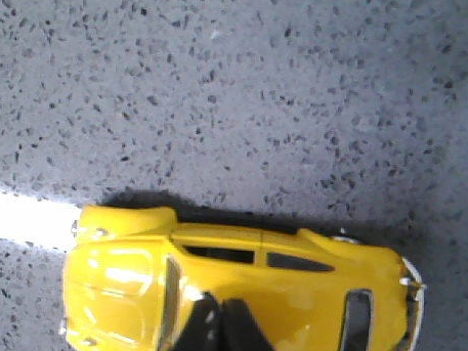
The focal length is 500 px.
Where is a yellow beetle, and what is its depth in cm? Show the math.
Pixel: (336, 303)
Edge pixels: (63, 272), (419, 327)
Span in pixels = √((419 - 63)² + (327 - 272)²) = 360 px
Real span ≈ 10.6 cm
Depth = focal length × real span / span in pixels = 500 × 10.6 / 360 = 14.7 cm
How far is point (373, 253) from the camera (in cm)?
14.4
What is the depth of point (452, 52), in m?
0.155
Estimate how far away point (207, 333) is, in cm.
9.6
